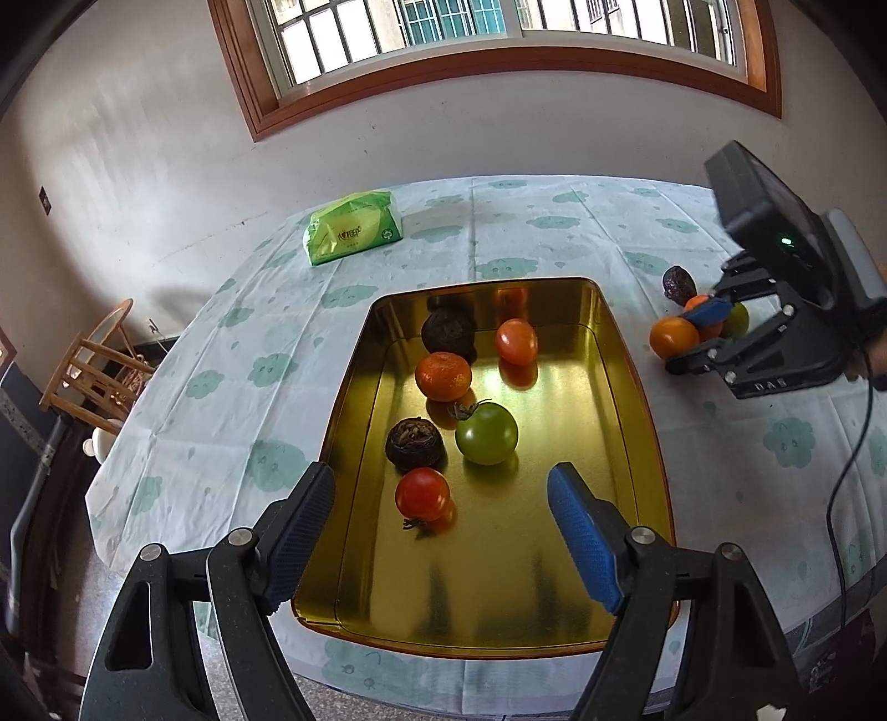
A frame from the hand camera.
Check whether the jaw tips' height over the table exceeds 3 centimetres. Yep.
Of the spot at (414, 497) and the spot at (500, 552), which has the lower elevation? It's the spot at (500, 552).
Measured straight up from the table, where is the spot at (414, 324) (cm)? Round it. Its height is 2 centimetres.
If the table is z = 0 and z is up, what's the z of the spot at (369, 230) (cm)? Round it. It's 3 centimetres up.
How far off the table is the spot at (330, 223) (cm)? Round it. Its height is 5 centimetres.
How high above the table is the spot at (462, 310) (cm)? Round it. Its height is 3 centimetres.
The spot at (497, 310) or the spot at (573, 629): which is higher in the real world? It's the spot at (497, 310).
